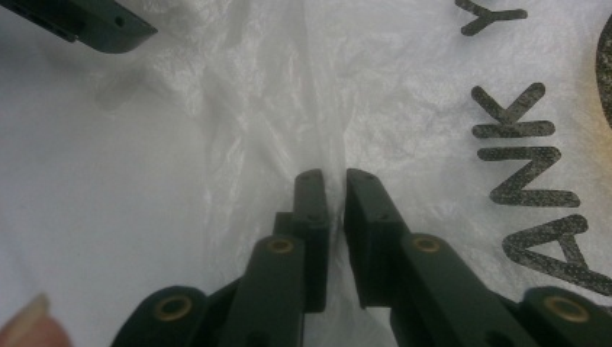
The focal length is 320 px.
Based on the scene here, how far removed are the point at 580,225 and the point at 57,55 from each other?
208 millimetres

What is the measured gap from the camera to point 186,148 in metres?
0.110

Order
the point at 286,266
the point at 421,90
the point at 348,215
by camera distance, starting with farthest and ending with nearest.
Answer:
1. the point at 421,90
2. the point at 348,215
3. the point at 286,266

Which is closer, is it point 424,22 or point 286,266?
point 286,266

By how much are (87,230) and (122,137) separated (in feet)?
0.126

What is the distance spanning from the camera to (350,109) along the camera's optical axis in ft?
0.371

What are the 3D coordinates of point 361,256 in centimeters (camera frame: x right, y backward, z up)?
(1.4, -7.8, -2.0)

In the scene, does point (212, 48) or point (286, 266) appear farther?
point (212, 48)

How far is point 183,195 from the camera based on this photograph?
10.2cm

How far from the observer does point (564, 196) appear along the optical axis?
0.098 meters

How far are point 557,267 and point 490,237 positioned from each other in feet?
0.066

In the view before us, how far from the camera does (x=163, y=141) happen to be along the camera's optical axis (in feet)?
0.363

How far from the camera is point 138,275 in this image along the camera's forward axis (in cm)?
11.3

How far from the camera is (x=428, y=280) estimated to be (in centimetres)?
5.7

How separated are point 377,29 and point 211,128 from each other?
75mm

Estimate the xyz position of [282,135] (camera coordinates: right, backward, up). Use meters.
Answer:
(-0.008, -0.111, 0.013)

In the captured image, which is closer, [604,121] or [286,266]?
[286,266]

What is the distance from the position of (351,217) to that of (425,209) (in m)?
0.026

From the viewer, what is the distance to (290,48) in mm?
125

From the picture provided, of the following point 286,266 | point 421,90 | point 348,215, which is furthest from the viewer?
point 421,90

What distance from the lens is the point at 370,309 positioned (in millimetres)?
90

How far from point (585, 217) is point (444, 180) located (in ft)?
0.142

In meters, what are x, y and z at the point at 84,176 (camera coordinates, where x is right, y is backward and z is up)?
(-0.086, -0.122, -0.001)
